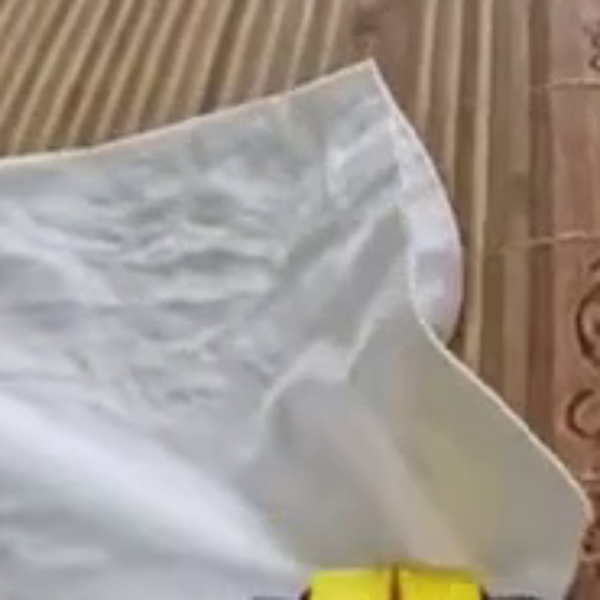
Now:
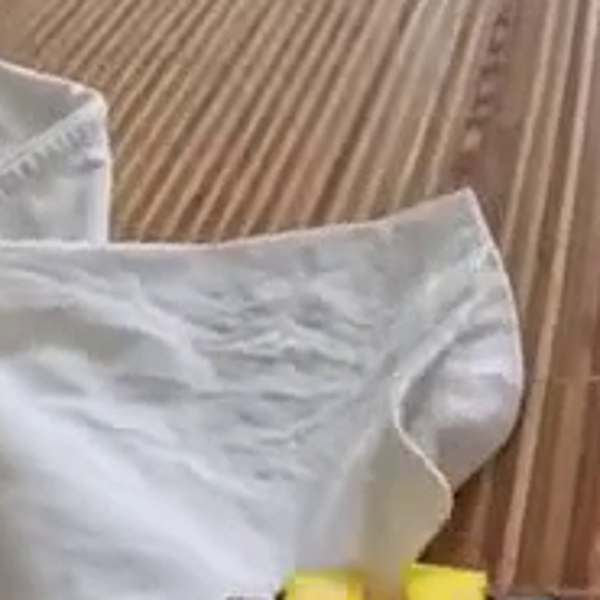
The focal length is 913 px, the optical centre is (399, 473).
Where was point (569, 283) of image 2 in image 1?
[495, 142]
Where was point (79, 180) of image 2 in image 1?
out of view
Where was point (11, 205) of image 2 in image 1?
out of view
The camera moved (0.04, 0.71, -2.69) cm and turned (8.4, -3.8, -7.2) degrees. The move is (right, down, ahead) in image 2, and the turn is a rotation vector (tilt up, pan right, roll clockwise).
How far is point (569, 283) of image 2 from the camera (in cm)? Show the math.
Same point in image 1: (495, 142)
Lens distortion: too large to triangulate
Depth by eye ≈ 35.2 cm
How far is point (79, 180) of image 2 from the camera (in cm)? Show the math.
Same point in image 1: out of view, so can't triangulate
Depth by eye ≈ 40.1 cm
